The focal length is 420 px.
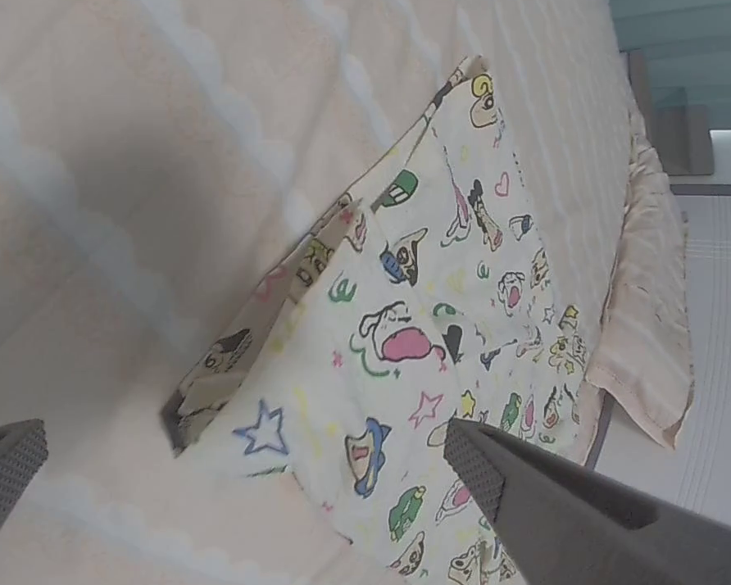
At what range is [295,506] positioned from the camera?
0.22 metres

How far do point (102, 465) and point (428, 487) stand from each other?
26.1 centimetres

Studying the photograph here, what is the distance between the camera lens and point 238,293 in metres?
0.17

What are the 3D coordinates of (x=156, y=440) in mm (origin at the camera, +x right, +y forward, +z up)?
(-77, 150, -60)

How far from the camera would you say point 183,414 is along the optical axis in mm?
151

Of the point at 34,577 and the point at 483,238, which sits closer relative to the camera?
the point at 34,577

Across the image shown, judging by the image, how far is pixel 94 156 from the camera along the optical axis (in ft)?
0.38

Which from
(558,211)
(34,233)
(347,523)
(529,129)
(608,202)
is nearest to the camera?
(34,233)

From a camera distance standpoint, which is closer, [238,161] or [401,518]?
[238,161]

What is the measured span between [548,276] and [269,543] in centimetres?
38.2

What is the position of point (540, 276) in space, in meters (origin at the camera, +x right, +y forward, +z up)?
(0.183, 0.448, 0.013)

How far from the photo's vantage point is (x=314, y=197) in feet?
0.64

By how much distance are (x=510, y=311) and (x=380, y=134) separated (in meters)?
0.23

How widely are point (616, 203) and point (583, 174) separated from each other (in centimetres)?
32.6

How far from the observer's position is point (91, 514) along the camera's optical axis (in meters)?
0.13

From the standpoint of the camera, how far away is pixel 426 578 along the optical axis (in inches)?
15.32

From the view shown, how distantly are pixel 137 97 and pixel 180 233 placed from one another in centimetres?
5.3

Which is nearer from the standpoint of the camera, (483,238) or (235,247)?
(235,247)

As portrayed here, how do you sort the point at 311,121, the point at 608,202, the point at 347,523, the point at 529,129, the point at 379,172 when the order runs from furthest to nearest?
the point at 608,202 > the point at 529,129 > the point at 347,523 > the point at 379,172 > the point at 311,121

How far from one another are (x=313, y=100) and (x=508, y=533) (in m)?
0.18

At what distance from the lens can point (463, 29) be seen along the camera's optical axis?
0.29 meters

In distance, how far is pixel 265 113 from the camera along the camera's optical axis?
167mm

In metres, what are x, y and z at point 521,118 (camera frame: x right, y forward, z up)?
(0.157, 0.392, 0.160)
